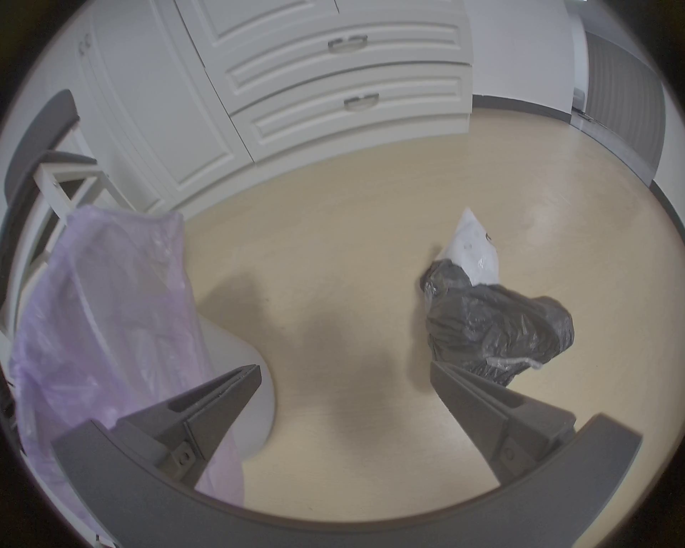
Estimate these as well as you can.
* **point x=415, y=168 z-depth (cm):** 42
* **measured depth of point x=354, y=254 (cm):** 30
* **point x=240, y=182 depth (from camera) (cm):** 61
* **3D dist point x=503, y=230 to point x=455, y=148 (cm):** 38
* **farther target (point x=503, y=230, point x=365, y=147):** point x=365, y=147
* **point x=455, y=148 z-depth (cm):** 45
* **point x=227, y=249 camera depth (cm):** 42
